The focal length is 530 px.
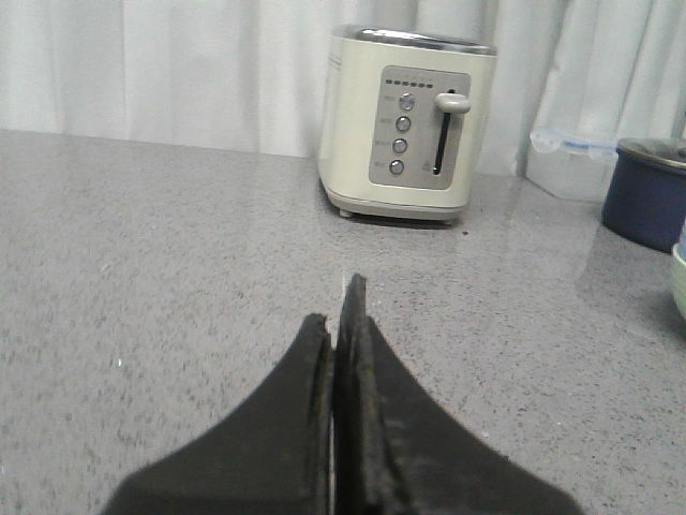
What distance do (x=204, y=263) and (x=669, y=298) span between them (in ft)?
1.24

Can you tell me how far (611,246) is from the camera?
0.55 metres

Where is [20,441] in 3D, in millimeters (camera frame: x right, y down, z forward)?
(-137, 88, 227)

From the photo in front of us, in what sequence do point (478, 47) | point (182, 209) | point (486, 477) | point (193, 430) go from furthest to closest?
point (182, 209), point (478, 47), point (193, 430), point (486, 477)

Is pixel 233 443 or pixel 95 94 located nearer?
pixel 233 443

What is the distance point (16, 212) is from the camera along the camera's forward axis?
457 mm

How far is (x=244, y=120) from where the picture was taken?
0.73m

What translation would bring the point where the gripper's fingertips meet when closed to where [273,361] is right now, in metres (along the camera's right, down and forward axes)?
(-0.039, 0.038, 0.183)

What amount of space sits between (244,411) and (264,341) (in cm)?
24.9

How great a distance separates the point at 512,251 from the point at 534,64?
1.161 feet

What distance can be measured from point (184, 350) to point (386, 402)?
246 millimetres

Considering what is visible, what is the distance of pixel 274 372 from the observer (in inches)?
3.37

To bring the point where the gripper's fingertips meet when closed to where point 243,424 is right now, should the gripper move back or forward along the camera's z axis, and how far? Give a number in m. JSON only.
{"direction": "back", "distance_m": 0.047}

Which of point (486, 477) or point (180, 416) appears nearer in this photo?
point (486, 477)

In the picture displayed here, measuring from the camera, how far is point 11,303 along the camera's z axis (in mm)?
327

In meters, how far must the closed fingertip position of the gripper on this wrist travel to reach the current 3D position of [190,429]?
0.16

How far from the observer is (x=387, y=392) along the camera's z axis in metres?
0.08

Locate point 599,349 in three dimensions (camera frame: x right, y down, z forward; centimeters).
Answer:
(17.0, 7.5, 35.3)

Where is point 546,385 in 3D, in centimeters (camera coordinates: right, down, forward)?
(11.7, 8.7, 30.8)

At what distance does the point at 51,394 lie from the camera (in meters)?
0.26

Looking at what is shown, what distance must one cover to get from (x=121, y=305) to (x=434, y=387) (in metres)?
0.20

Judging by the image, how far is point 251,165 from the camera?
68.4 cm

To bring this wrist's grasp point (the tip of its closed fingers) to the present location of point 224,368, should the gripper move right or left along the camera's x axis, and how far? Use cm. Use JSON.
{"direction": "left", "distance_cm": 6.4}

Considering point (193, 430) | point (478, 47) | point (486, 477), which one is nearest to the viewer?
point (486, 477)

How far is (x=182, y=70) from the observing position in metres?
0.70

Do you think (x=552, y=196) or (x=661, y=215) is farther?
(x=552, y=196)

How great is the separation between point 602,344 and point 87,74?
26.48 inches
